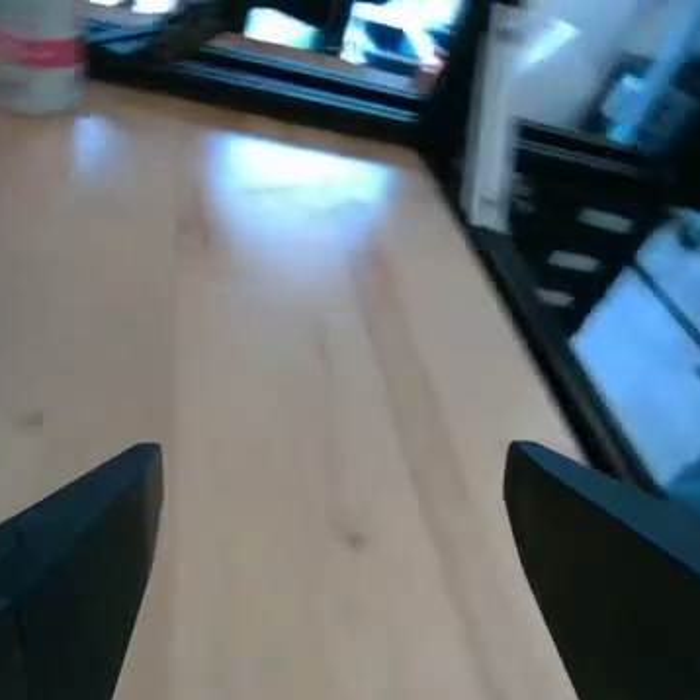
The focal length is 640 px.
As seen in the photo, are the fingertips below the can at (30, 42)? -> Yes.
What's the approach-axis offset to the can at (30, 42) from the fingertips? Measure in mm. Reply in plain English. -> Close to 301 millimetres.
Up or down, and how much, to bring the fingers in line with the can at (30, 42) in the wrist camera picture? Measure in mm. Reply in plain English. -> Looks like 103 millimetres up.
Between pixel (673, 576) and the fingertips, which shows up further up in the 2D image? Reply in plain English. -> In the 2D image, the fingertips appear further up.
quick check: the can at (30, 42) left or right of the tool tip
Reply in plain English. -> Left, judging by the image.
